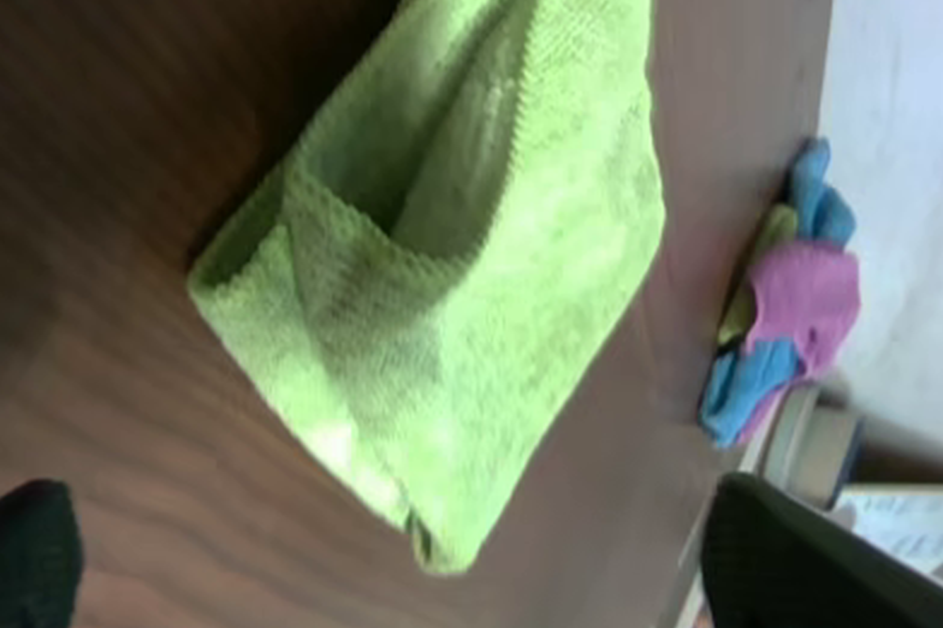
To aim the arm at the cloth at (414, 280), jog it 7 millimetres to the right and 13 millimetres up.
The scene depth at the cloth at (414, 280) is 120 millimetres.
